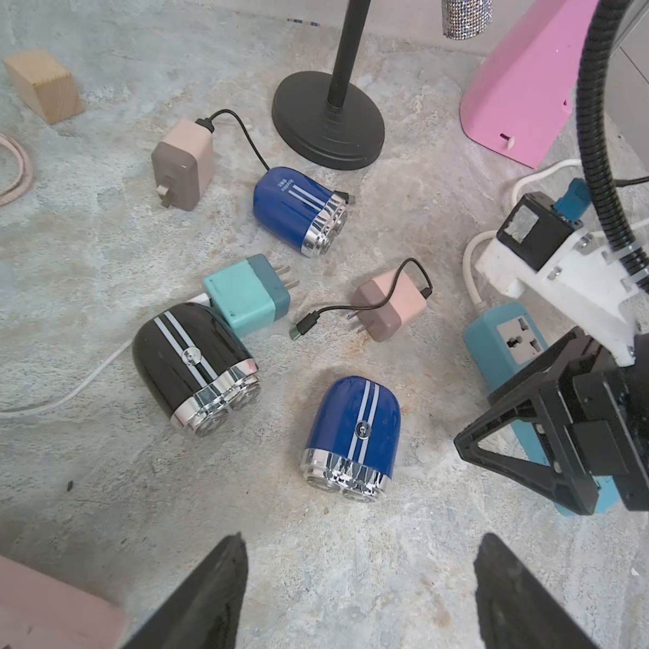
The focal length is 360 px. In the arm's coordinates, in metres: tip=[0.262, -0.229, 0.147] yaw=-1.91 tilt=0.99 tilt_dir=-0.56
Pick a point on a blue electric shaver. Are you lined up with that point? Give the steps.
Blue electric shaver: pixel (355, 429)
Going straight down, the gripper lands at: (288, 547)
Gap right in the image ≈ 0.030 m
Gap up in the image ≈ 0.058 m
Image right, in the arm's axes = (cos(yaw), sin(yaw)) = (cos(-1.91), sin(-1.91)) = (-0.333, -0.943)
Image up, in the arm's axes = (-sin(yaw), cos(yaw)) = (0.943, -0.333)
Move = gap right * image right + gap up * image up = 0.030 * (-0.333, -0.943) + 0.058 * (0.943, -0.333) = (0.045, -0.048) m
Goal = tip + move = (0.262, -0.229) + (0.045, -0.048) = (0.307, -0.277) m
Distance to move = sqrt(0.045^2 + (-0.048)^2) = 0.066 m
Lined up (within 0.02 m)? 0.066 >= 0.02, so no
